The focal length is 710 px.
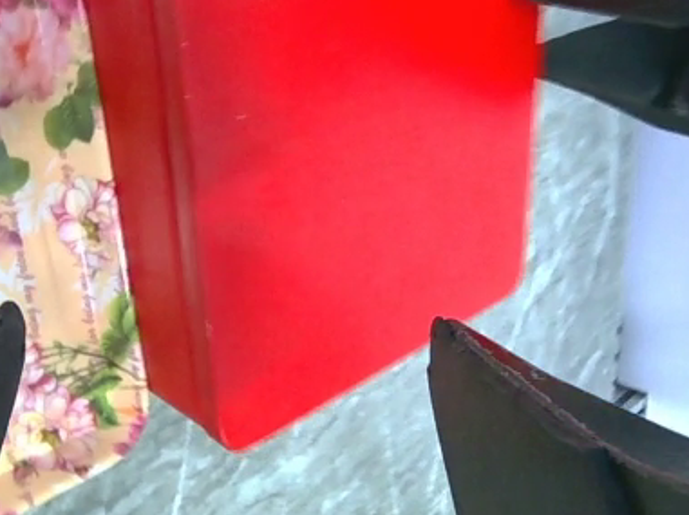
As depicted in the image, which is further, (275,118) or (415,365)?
(415,365)

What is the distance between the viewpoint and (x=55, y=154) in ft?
0.809

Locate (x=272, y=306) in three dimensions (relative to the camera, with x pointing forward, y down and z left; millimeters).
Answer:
(254, 18, 26)

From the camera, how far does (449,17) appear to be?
28.3 centimetres

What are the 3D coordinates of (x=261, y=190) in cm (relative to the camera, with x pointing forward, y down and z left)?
(23.7, -2.3, 2.8)

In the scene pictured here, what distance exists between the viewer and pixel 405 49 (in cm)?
27.0

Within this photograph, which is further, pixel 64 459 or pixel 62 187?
pixel 64 459

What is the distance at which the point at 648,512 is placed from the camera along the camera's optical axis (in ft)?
0.233

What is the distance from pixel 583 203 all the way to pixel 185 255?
415 millimetres

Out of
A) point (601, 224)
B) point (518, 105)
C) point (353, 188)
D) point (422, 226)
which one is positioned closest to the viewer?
point (353, 188)

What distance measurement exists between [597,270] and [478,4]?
374 millimetres

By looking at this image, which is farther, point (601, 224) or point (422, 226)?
point (601, 224)

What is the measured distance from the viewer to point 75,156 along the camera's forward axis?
252mm

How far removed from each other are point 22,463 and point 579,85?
29.8cm

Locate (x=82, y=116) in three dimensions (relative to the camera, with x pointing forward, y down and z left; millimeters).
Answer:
(250, -52, 96)

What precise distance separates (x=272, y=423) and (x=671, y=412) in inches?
23.37

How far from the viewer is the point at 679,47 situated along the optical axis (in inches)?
13.37

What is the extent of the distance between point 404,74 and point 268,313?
0.104 meters

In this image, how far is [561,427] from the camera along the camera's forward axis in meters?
0.093

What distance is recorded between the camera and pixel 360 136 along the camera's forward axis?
0.265m

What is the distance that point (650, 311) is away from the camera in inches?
28.35

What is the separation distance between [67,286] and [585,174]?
1.383 feet

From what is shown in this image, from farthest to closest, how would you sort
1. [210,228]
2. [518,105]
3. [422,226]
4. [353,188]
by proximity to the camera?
[518,105] > [422,226] > [353,188] > [210,228]
